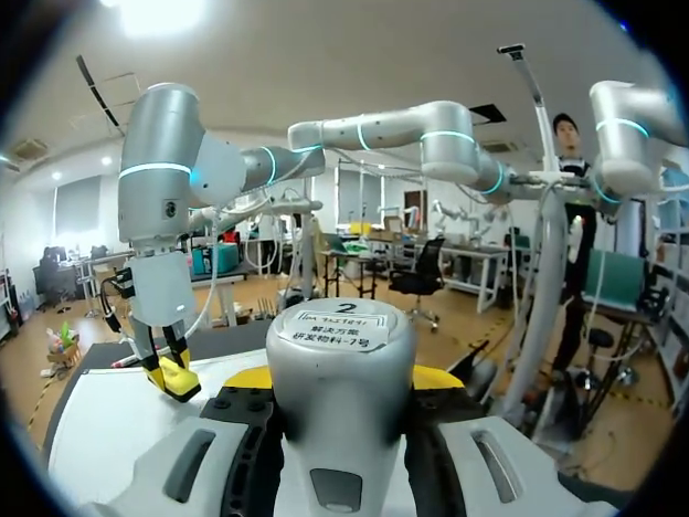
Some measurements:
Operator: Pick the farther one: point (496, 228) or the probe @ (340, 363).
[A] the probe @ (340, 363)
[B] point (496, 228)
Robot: B
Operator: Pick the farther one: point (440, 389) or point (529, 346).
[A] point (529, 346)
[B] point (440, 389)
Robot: A
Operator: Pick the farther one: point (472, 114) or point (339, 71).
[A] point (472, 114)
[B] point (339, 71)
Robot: A
